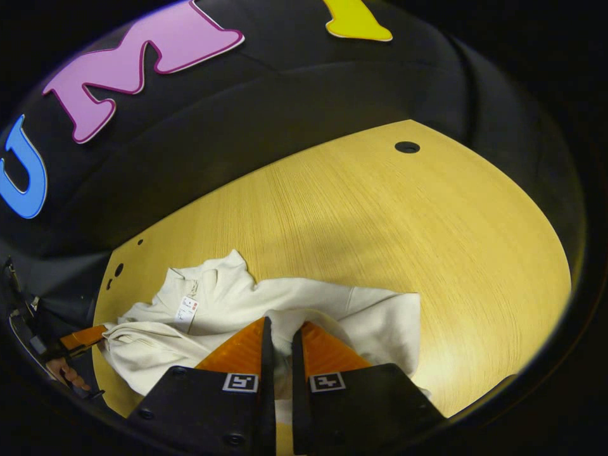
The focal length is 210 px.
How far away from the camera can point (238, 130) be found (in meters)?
0.347

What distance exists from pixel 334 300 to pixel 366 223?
13.2cm

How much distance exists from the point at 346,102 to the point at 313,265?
393 millimetres

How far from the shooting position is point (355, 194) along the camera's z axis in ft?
1.072

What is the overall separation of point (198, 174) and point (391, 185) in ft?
1.315

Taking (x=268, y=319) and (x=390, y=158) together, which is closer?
(x=268, y=319)

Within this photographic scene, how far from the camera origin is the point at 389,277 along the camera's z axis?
219 millimetres

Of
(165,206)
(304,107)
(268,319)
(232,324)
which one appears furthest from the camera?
(165,206)

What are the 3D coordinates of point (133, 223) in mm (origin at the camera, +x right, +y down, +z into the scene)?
(-482, -18, 432)

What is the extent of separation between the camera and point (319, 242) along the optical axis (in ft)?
0.938

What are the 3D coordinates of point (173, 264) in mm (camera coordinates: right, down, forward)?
(-267, 86, 352)

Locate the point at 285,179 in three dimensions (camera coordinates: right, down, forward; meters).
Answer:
(-0.037, -0.116, 0.415)

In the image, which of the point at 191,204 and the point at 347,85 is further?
the point at 191,204

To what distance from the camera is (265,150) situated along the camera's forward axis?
424 millimetres

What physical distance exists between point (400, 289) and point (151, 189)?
20.70 inches

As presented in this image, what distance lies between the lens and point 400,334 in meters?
0.146

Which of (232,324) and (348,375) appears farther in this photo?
(232,324)

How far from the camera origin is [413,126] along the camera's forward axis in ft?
1.395

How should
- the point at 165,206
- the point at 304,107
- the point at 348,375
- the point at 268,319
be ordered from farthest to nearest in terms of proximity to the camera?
the point at 165,206 > the point at 304,107 > the point at 268,319 > the point at 348,375

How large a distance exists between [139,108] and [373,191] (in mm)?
438

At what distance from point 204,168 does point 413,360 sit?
510mm

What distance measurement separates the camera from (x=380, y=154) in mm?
378

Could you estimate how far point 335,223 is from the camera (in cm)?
29.9
